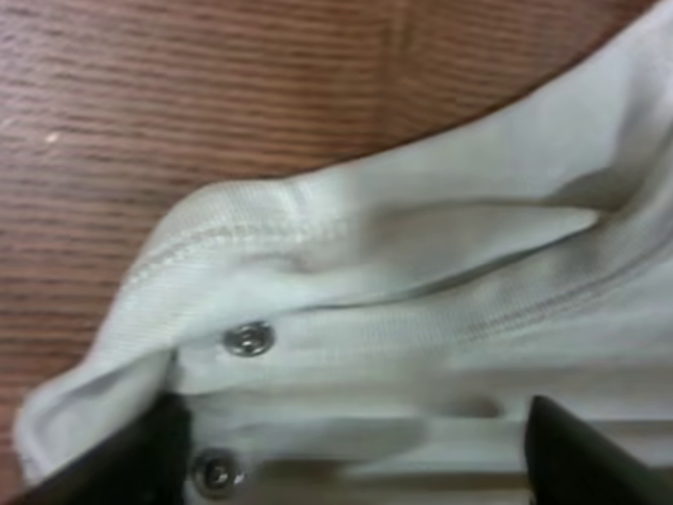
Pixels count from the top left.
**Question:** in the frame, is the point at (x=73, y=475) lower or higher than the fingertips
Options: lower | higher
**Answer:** lower

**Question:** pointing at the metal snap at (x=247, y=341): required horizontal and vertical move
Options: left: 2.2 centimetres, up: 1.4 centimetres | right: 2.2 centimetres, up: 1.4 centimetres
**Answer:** left: 2.2 centimetres, up: 1.4 centimetres

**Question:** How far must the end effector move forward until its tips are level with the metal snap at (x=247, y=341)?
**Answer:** 0.7 centimetres

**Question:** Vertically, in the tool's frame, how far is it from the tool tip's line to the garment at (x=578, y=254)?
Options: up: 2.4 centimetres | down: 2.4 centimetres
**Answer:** up: 2.4 centimetres

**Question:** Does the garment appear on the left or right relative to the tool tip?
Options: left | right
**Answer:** right

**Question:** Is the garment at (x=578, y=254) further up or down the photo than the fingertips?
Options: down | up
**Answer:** up

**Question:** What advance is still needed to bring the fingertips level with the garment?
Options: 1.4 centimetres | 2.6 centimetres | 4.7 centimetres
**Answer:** 2.6 centimetres

